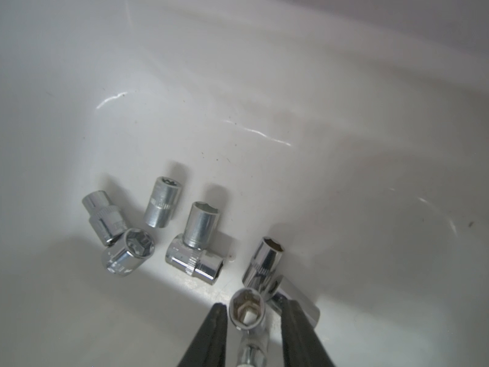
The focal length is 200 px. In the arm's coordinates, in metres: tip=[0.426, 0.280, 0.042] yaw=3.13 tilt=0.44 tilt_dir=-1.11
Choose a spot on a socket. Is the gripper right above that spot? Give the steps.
Socket: pixel (248, 313)
Going straight down, the gripper lands at: (246, 307)
Offset right in the picture ≈ 0.000 m
Offset up in the picture ≈ -0.002 m
Picture right, in the arm's axes = (cos(yaw), sin(yaw)) = (cos(3.13), sin(3.13)) = (-1.000, 0.012)
Picture up, in the arm's axes = (-sin(yaw), cos(yaw)) = (-0.012, -1.000)
Move = offset right × picture right + offset up × picture up = 0.000 × (-1.000, 0.012) + (-0.002) × (-0.012, -1.000) = (0.000, 0.002) m
New position = tip + move = (0.426, 0.280) + (0.000, 0.002) = (0.426, 0.282) m
Distance to move = √(0.000² + 0.002²) = 0.002 m
Lined up (within 0.02 m)? 0.002 < 0.02, so yes
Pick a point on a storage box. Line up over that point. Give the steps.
Storage box: pixel (251, 79)
Going straight down, the gripper lands at: (246, 307)
Offset right in the picture ≈ -0.002 m
Offset up in the picture ≈ 0.102 m
Picture right, in the arm's axes = (cos(yaw), sin(yaw)) = (cos(3.13), sin(3.13)) = (-1.000, 0.012)
Picture up, in the arm's axes = (-sin(yaw), cos(yaw)) = (-0.012, -1.000)
Move = offset right × picture right + offset up × picture up = -0.002 × (-1.000, 0.012) + 0.102 × (-0.012, -1.000) = (0.001, -0.102) m
New position = tip + move = (0.426, 0.280) + (0.001, -0.102) = (0.427, 0.178) m
Distance to move = √(0.001² + (-0.102)²) = 0.102 m
Already lined up (within 0.02 m)? 0.102 ≥ 0.02, so no
